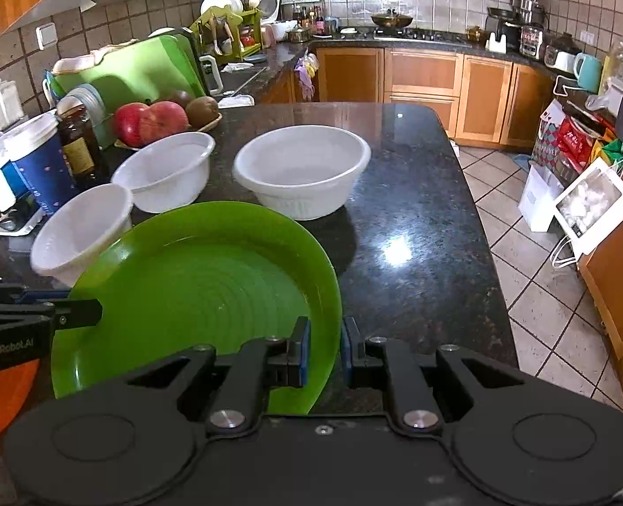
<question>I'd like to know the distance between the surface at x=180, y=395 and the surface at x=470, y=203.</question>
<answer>34.0 centimetres</answer>
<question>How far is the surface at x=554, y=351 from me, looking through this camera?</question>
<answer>113.9 centimetres</answer>
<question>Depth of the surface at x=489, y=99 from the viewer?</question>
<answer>209.9 centimetres</answer>
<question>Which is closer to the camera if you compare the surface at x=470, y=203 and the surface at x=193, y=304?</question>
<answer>The surface at x=193, y=304</answer>
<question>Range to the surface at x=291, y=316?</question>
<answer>16.7 centimetres</answer>
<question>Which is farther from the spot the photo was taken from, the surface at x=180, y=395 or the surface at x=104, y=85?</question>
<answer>The surface at x=104, y=85</answer>
